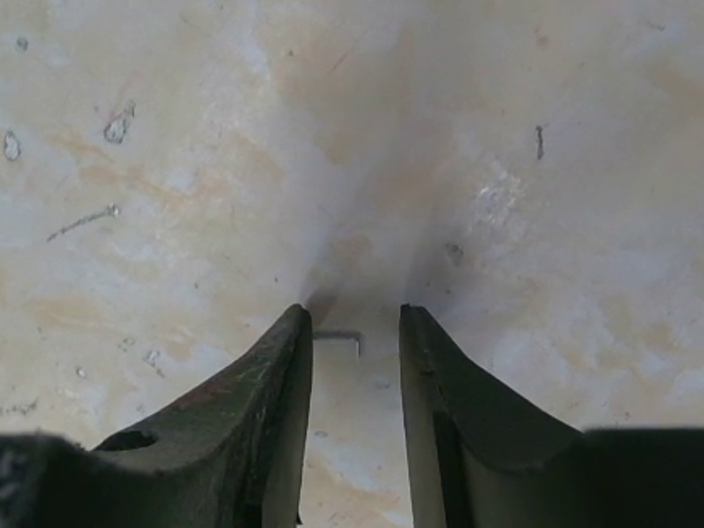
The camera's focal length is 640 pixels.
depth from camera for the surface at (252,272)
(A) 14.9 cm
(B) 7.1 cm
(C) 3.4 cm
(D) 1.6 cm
A
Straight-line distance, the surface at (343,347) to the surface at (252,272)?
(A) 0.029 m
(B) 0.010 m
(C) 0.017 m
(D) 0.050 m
A
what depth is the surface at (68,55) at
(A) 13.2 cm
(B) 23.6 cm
A
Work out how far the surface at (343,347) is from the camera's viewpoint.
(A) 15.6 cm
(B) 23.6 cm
A
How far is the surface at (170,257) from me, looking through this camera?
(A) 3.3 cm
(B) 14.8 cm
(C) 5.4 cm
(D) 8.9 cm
B
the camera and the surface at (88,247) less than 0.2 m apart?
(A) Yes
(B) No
A
